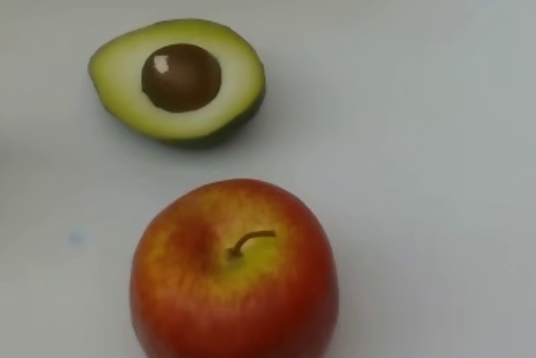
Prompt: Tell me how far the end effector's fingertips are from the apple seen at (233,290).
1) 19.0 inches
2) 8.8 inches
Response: 2

